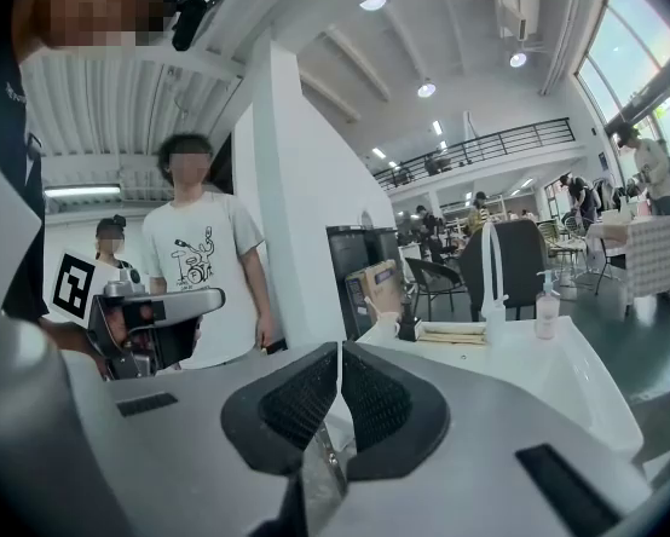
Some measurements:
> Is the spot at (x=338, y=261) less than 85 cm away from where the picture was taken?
Nope.
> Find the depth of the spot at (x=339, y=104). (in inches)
Around 161.0 in.
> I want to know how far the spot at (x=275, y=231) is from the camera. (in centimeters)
Around 76.7 cm.
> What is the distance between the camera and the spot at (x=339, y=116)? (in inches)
Around 184.0 in.
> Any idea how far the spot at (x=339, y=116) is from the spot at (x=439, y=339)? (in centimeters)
Around 647.9 cm.
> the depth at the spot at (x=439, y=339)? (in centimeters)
Around 51.4 cm.
